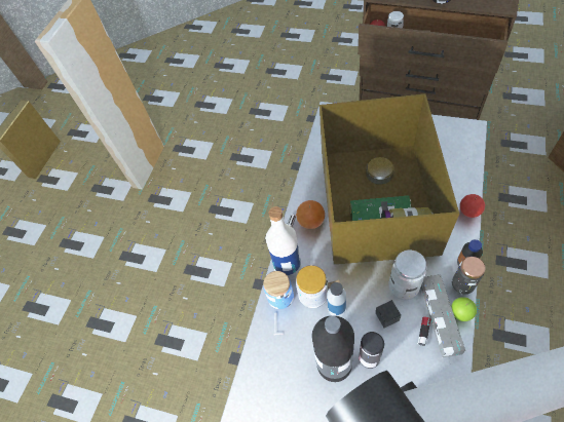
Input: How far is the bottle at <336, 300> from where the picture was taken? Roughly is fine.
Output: Around 1106 millimetres
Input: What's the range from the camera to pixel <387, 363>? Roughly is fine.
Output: Around 1116 millimetres
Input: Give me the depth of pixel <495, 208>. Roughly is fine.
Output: Around 2122 millimetres
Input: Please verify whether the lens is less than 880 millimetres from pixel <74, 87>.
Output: No
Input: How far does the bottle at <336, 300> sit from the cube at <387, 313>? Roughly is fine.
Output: Around 143 millimetres
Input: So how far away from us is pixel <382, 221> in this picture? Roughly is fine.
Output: Around 1086 millimetres
